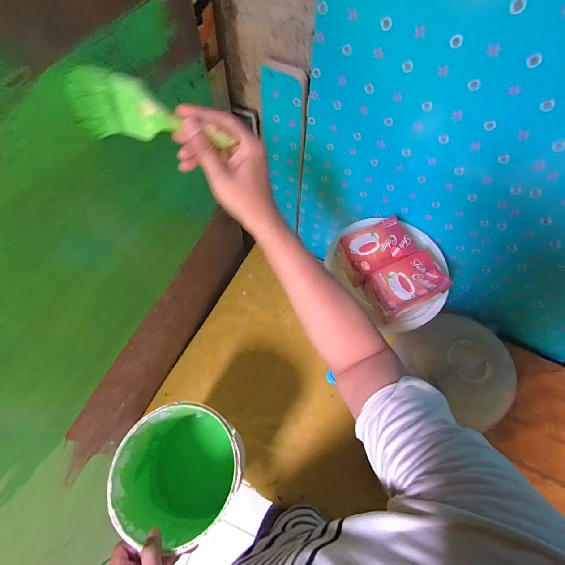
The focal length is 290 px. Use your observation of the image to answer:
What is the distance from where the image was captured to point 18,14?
235 mm

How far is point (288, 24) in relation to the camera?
0.484 m

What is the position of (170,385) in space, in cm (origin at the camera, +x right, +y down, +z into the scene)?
(-27.9, 25.5, 73.2)

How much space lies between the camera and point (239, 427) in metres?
0.710

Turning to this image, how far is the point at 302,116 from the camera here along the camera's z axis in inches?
22.00

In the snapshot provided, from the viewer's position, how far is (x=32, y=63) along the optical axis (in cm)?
25.4

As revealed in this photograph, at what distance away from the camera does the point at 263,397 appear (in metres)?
0.739

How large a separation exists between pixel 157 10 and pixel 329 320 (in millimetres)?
428

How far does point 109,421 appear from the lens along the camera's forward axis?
58.0cm

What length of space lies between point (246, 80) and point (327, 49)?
200 mm

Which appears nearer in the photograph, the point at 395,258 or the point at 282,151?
the point at 395,258

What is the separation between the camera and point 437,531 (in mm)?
216

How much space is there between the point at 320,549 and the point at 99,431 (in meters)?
0.474

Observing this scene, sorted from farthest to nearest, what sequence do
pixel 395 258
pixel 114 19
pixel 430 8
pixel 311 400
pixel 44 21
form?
pixel 311 400 > pixel 395 258 > pixel 430 8 > pixel 114 19 > pixel 44 21

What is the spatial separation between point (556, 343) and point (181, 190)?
91.7cm

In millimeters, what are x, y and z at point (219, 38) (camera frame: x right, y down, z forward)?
(-117, -449, 544)

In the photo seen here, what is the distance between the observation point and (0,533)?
0.423 meters

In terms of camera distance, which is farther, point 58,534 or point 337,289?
point 58,534

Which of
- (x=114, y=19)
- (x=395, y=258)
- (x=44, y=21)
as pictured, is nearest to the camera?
(x=44, y=21)

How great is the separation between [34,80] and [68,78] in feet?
0.097

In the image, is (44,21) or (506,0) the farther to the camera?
(506,0)

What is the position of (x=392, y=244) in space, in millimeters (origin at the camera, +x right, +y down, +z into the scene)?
(201, -69, 540)

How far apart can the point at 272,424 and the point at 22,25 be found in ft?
2.468
